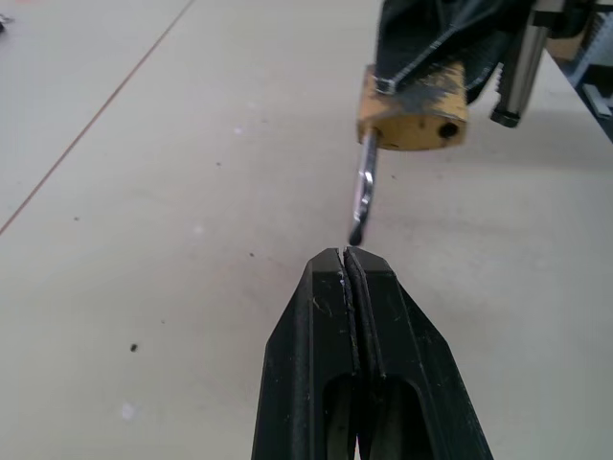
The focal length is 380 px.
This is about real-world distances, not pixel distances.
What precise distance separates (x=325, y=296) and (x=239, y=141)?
20.6 cm

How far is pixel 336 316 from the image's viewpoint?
0.222 ft

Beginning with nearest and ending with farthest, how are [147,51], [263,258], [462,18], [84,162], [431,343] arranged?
1. [431,343]
2. [462,18]
3. [263,258]
4. [84,162]
5. [147,51]

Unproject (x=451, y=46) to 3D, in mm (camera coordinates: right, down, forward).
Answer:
(39, -50, 100)

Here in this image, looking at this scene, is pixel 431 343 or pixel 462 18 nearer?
pixel 431 343

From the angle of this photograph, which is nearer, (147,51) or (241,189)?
(241,189)

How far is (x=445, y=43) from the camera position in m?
0.098

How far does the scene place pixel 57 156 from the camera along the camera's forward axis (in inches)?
9.35

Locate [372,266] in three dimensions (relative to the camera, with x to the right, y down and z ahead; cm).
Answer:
(1.4, 0.7, 8.0)

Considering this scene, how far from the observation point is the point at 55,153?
0.238 m

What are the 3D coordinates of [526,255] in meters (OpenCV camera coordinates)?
(0.122, 0.013, 0.208)

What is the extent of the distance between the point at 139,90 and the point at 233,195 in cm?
14.2

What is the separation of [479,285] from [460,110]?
0.128m

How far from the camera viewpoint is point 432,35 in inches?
3.86

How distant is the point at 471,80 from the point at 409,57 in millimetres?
23

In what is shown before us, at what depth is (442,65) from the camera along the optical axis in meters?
0.098

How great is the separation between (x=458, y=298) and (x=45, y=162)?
0.254 meters

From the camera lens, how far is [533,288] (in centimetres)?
19.3

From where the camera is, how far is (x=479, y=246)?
21.0 centimetres

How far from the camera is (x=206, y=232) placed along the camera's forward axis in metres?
0.205

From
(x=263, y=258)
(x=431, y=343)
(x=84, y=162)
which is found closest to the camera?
(x=431, y=343)

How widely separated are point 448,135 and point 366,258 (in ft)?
0.126
